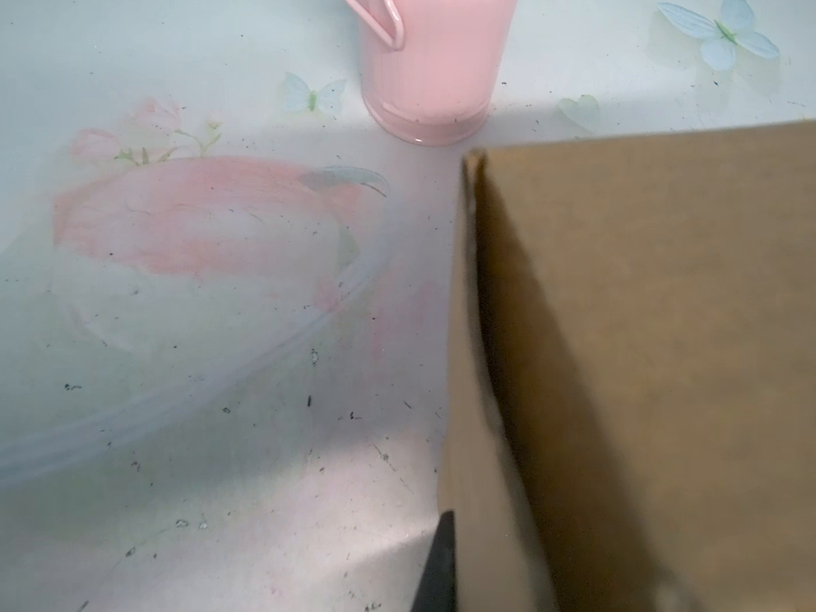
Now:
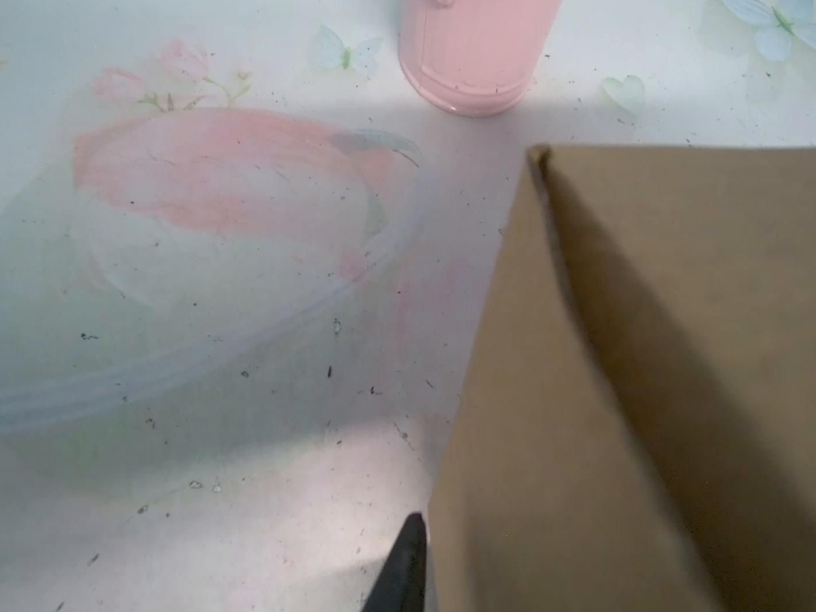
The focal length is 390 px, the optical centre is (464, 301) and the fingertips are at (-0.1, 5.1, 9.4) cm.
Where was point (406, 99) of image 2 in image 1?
[371, 135]
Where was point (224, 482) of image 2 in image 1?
[210, 518]
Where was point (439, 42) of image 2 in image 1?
[396, 81]
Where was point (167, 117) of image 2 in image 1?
[142, 170]
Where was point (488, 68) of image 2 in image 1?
[444, 100]
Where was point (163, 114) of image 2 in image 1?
[138, 168]
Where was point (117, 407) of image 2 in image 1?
[102, 454]
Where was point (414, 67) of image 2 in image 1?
[376, 105]
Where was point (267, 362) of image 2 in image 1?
[248, 397]
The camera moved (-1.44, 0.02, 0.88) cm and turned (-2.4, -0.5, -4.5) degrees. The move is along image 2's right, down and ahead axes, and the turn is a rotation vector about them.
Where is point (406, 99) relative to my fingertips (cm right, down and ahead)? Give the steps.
In image 1: (371, 135)
Lens distortion: small, but non-square pixels can throw off triangulation
Depth ≈ 25.3 cm
Right of the camera ≈ -3.8 cm
Down from the camera ≈ -12.3 cm
Offset = (right, down, depth) − fingertips = (-3.8, -12.3, 25.3) − (-0.1, 5.1, 9.4) = (-3.7, -17.4, 15.9) cm
If I closed now, would that point be between the fingertips? no
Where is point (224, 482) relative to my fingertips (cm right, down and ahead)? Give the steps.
In image 1: (210, 518)
Lens distortion: small
Without the rotation = (210, 518) rotated by (2.4, 0.5, 4.5) degrees = (205, 476)
Shift in x = 205 − 224 = -19 px
Pixels from centre = 205 − 464 = -259 px
Depth = (focal length × move right − pixels from centre × move ahead) ÷ shift = (390 × (-1.44) − (-259) × 0.88) ÷ (-19) = (-561.6 − (-227.92)) ÷ (-19) = -333.68 ÷ (-19) = 17.6 cm
Right of the camera ≈ -10.8 cm
Down from the camera ≈ 7.6 cm
Offset = (right, down, depth) − fingertips = (-10.8, 7.6, 17.6) − (-0.1, 5.1, 9.4) = (-10.7, 2.5, 8.2) cm
If I closed now, would that point be between the fingertips? no
